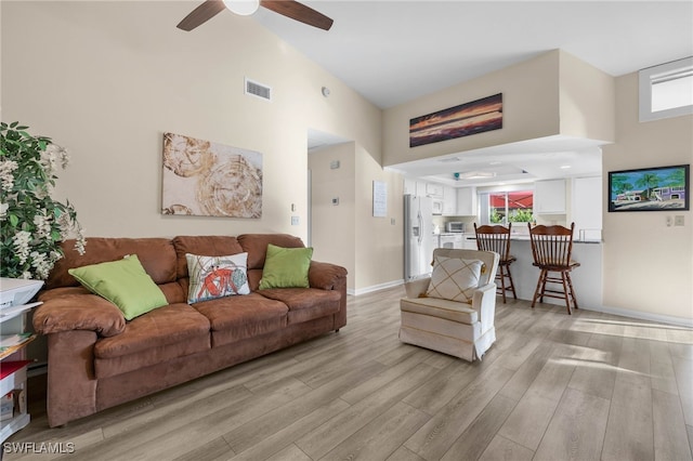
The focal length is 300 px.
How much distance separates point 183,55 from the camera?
9.30 ft

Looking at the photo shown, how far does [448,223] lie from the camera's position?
25.7 ft

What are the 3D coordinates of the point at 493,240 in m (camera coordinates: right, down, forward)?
(2.11, 0.15, 4.29)

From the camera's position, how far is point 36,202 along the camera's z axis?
1.78 meters

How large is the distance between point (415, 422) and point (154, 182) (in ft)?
9.20

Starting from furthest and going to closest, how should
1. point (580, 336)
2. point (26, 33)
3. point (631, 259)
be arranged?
point (631, 259)
point (580, 336)
point (26, 33)

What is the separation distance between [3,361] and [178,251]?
1218mm

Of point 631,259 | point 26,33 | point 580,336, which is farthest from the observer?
point 631,259

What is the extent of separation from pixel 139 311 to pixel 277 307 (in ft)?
3.04

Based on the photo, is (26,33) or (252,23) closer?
(26,33)

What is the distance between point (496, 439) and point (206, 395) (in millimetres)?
1712

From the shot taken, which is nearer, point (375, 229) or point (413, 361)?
point (413, 361)

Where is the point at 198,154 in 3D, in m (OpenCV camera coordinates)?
(-1.46, -0.75, 2.94)

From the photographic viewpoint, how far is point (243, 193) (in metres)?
3.28

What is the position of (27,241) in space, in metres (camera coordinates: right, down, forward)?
(-1.78, 0.06, 1.67)

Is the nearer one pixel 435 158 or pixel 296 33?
pixel 296 33

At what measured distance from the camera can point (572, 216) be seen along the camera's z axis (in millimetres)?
6164

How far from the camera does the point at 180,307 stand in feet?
7.25

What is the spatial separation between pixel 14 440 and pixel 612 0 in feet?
16.7

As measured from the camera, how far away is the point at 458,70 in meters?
3.80

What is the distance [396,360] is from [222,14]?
3.76 m

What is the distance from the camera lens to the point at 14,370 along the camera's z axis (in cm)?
152

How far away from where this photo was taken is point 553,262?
12.6 feet
